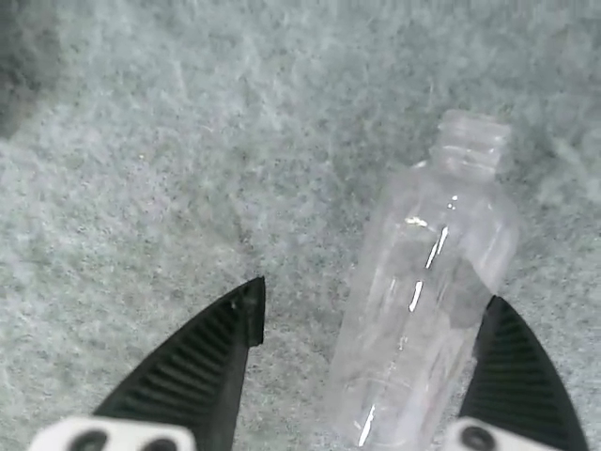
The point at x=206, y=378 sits 0.094m from the camera.
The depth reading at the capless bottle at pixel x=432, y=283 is 0.144m.
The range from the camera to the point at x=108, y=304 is 0.169m.
